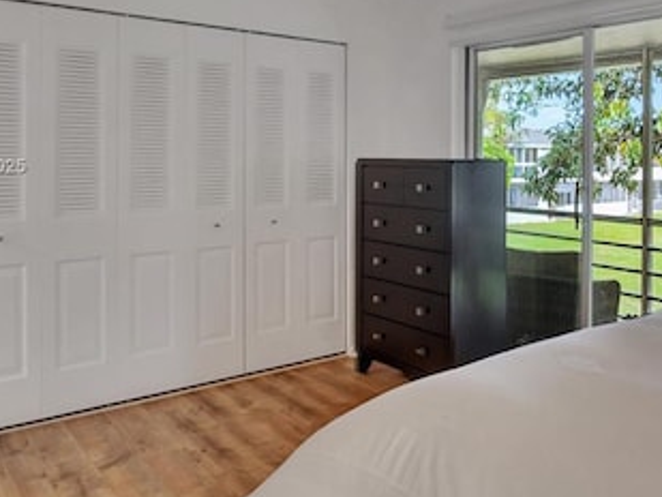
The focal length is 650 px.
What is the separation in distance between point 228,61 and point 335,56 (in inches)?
26.0

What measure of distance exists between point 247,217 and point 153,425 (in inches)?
43.7

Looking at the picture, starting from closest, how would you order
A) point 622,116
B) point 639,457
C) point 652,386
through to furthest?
1. point 639,457
2. point 652,386
3. point 622,116

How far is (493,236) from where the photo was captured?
324 centimetres

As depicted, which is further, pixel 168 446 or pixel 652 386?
pixel 168 446

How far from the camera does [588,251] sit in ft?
10.2

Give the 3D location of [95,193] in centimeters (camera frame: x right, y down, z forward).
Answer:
(-108, -27, 327)

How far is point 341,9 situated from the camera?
3.80 m

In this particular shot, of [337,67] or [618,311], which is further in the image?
[337,67]

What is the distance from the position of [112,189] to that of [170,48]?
0.75 metres

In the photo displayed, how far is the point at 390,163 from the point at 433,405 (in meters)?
2.31

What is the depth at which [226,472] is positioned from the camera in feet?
8.88

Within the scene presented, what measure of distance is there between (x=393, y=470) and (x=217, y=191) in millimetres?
2658

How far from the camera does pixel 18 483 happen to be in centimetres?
273

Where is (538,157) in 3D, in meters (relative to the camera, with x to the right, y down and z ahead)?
(1.12, -0.49, 3.34)

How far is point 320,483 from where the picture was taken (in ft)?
3.71

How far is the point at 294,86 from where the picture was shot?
3.70 m

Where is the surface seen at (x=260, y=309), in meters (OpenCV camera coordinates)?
(-0.36, 0.32, 3.78)

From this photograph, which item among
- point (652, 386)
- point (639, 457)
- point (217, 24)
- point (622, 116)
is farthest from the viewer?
point (217, 24)

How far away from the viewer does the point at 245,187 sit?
3637mm

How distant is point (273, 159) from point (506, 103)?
1348 mm

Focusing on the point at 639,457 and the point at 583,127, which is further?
the point at 583,127

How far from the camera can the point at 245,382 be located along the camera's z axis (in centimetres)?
370
